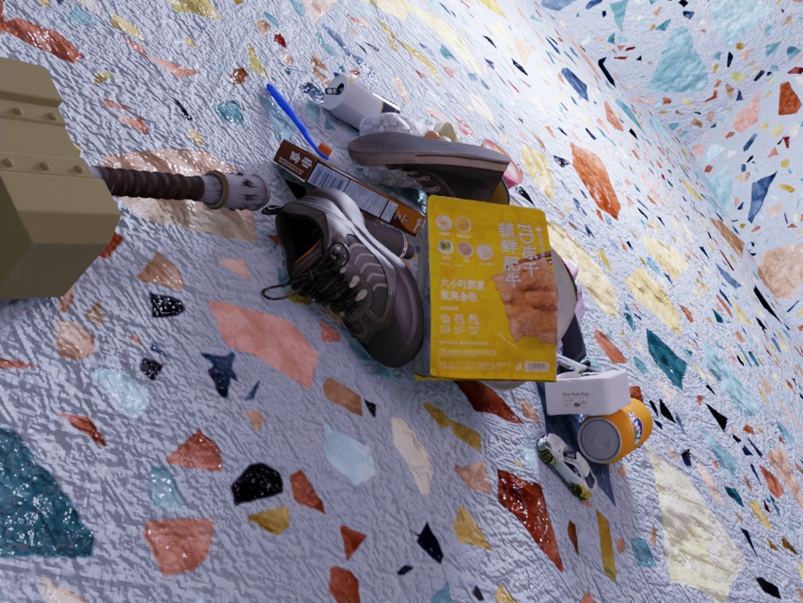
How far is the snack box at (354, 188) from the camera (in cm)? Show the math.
Edges: (275, 152), (420, 228)
Physical size ≈ 21.6 cm
Apparent size = √((420 − 275)² + (228 − 152)²) = 164 px
Focal length ≈ 810 px
Depth = focal length × physical size / apparent size = 810 × 21.6 / 164 = 106.7 cm
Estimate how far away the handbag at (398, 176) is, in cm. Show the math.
Edges: (359, 134), (456, 134)
Physical size ≈ 14.8 cm
Apparent size = 456 − 359 = 97 px
Depth = focal length × physical size / apparent size = 810 × 14.8 / 97 = 123.6 cm
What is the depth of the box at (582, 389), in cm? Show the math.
Edges: (545, 395), (629, 391)
Physical size ≈ 12.5 cm
Apparent size = √((629 − 545)² + (395 − 391)²) = 84 px
Depth = focal length × physical size / apparent size = 810 × 12.5 / 84 = 120.5 cm
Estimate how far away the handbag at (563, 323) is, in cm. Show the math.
Edges: (569, 261), (505, 390)
Physical size ≈ 19.0 cm
Apparent size = √((569 − 505)² + (390 − 261)²) = 144 px
Depth = focal length × physical size / apparent size = 810 × 19.0 / 144 = 106.9 cm
